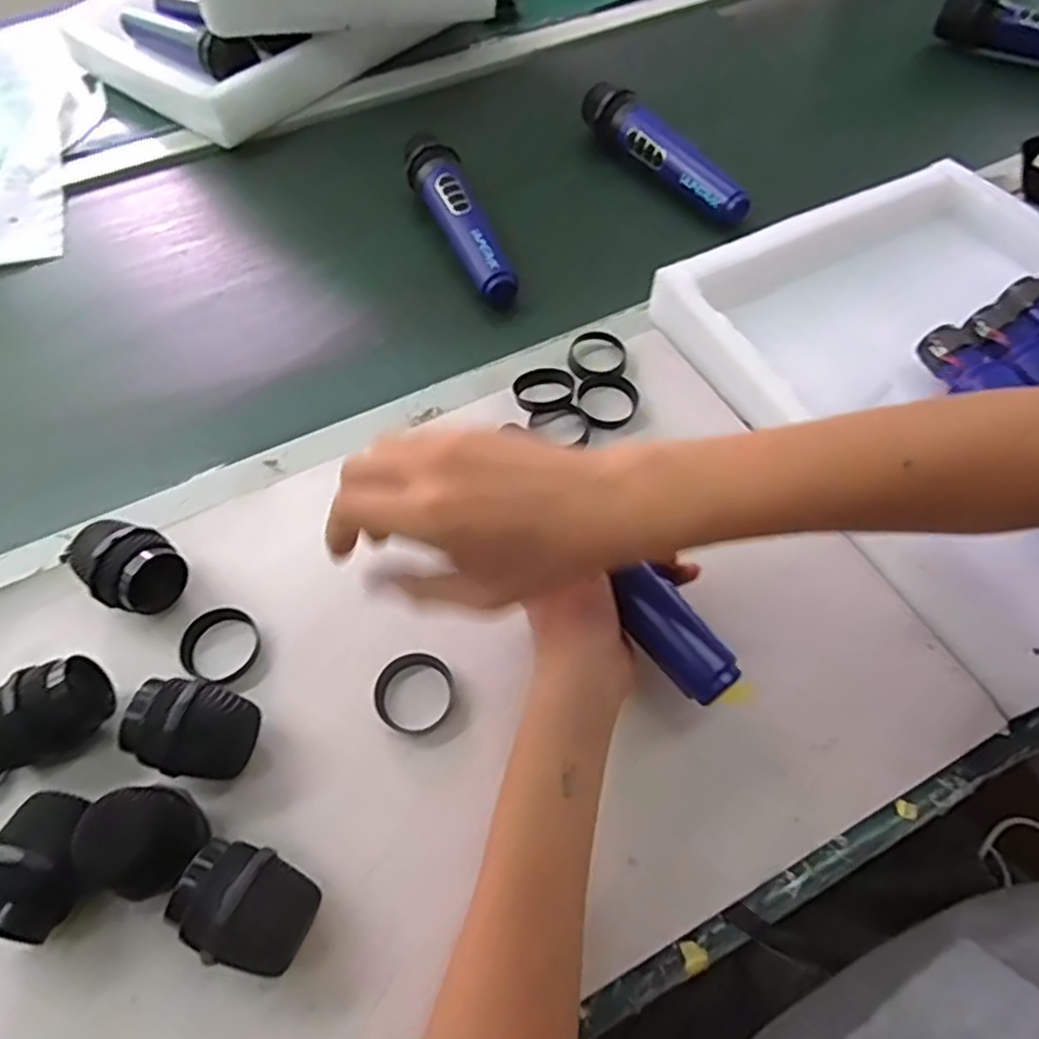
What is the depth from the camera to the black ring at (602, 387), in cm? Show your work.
Edges: (577, 401), (639, 401)
Real size parallel to the image plane ≈ 4.4 cm
Size in the image = 639 - 577 = 62 px
Focal length ≈ 690 px
Distance = focal length · real size / size in the image = 690 · 4.4 / 62 = 49.0 cm
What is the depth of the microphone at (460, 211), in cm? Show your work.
Edges: (417, 136), (502, 310)
Real size parallel to the image plane ≈ 16.2 cm
Size in the image = √((502 - 417)² + (310 - 136)²) = 194 px
Distance = focal length · real size / size in the image = 690 · 16.2 / 194 = 57.6 cm
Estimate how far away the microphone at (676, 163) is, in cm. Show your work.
Edges: (588, 91), (741, 223)
Real size parallel to the image plane ≈ 18.2 cm
Size in the image = √((741 - 588)² + (223 - 91)²) = 202 px
Distance = focal length · real size / size in the image = 690 · 18.2 / 202 = 62.2 cm
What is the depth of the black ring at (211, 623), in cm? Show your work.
Edges: (179, 646), (261, 646)
Real size parallel to the image plane ≈ 4.8 cm
Size in the image = 261 - 179 = 82 px
Distance = focal length · real size / size in the image = 690 · 4.8 / 82 = 40.4 cm
